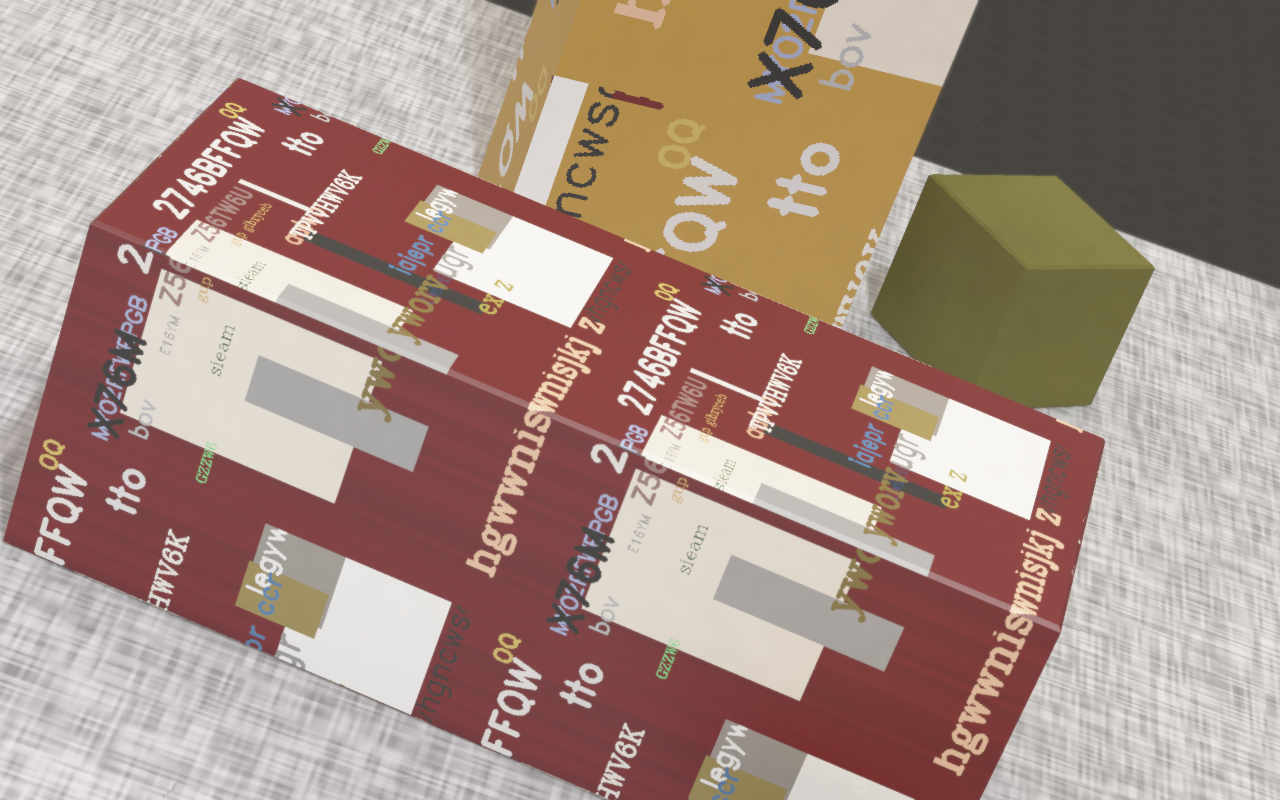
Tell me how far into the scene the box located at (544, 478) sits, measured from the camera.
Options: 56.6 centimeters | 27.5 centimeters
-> 56.6 centimeters
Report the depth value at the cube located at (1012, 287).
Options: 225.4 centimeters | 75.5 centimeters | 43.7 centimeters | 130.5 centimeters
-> 75.5 centimeters
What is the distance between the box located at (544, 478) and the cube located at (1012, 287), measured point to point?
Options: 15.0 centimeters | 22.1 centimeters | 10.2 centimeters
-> 22.1 centimeters
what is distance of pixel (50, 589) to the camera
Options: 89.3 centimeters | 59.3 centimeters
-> 59.3 centimeters
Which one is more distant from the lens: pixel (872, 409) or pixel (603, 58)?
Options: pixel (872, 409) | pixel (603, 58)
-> pixel (603, 58)
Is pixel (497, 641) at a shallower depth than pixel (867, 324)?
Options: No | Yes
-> Yes
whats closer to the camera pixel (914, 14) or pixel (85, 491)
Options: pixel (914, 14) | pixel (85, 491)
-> pixel (85, 491)
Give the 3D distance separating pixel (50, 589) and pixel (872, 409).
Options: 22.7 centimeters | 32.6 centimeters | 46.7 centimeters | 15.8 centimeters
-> 15.8 centimeters
